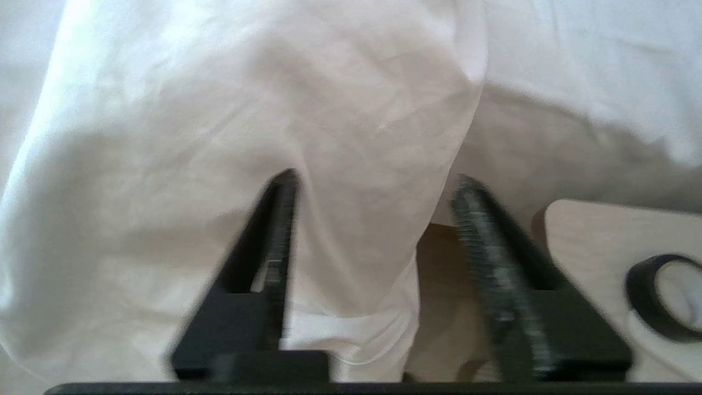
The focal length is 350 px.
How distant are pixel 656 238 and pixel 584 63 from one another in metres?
0.152

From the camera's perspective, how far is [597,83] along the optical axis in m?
0.269

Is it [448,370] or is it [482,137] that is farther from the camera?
[448,370]

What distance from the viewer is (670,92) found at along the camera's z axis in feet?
0.907

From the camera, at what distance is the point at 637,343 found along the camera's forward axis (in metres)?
0.254

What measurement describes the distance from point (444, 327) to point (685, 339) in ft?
1.772

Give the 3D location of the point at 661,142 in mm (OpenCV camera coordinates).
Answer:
(249, -46, 287)

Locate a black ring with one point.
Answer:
[664, 299]

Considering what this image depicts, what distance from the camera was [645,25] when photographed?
0.270 meters

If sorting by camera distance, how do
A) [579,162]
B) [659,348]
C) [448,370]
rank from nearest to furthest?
[659,348]
[579,162]
[448,370]

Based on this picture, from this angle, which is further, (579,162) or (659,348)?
(579,162)

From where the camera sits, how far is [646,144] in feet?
0.941

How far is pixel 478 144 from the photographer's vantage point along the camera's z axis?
0.292m

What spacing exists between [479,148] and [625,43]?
13.0cm

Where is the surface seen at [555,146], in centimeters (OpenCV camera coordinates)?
(16.4, -4.3, 28.8)

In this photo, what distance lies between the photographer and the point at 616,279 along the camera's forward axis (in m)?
0.270

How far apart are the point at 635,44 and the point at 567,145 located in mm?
86

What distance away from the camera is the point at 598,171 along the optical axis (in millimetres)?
305
